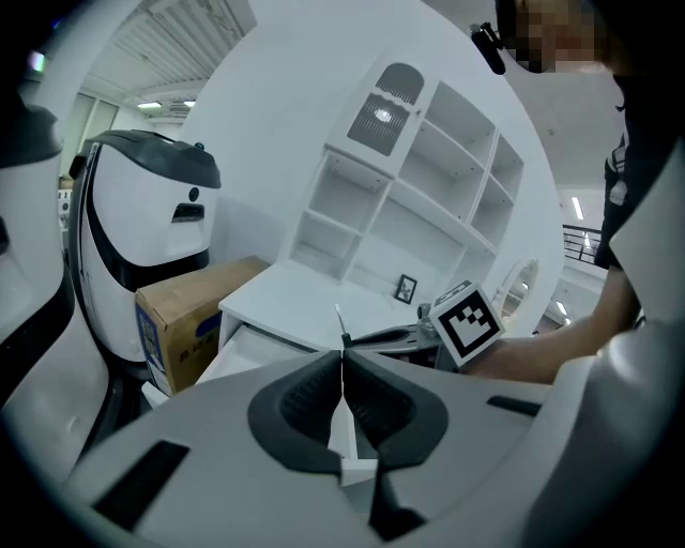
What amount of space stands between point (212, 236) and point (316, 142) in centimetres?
84.2

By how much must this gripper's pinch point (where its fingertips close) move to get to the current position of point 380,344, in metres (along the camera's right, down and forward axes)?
(0.041, 0.040, 0.088)

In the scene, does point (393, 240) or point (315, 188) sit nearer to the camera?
point (315, 188)

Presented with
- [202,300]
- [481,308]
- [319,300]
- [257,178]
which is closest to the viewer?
[481,308]

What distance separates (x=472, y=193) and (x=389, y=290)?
72.3 centimetres

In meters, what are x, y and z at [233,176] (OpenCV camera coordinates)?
(-0.647, -0.574, 0.771)

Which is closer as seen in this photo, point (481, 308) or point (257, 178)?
point (481, 308)

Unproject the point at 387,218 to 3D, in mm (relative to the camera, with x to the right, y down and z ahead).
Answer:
(257, -307, 880)

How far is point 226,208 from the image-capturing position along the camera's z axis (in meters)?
0.815

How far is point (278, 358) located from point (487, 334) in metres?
0.518

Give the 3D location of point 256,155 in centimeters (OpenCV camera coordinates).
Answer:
(-50.2, -67.9, 75.3)

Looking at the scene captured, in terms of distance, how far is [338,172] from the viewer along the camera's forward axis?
2.465 feet

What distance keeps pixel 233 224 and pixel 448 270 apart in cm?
141.3

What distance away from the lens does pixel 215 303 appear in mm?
420

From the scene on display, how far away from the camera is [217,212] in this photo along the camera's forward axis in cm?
81.6

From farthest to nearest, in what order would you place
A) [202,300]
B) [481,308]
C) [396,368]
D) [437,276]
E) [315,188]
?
[437,276] → [315,188] → [202,300] → [481,308] → [396,368]

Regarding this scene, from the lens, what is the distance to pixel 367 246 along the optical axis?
91.6 centimetres

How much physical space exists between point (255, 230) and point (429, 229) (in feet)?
3.435

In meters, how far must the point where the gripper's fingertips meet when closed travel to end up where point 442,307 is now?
0.104

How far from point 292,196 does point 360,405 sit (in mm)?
946

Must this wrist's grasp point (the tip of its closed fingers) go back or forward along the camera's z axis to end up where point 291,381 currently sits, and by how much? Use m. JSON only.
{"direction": "back", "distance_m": 0.046}

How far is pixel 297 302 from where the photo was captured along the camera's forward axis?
470 millimetres

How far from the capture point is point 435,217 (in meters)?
0.762

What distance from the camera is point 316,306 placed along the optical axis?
0.498 metres

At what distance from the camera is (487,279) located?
29.56 inches

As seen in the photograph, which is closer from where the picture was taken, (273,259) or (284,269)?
(284,269)

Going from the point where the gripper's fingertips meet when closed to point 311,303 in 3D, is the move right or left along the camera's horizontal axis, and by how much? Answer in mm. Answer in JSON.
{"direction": "left", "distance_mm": 107}
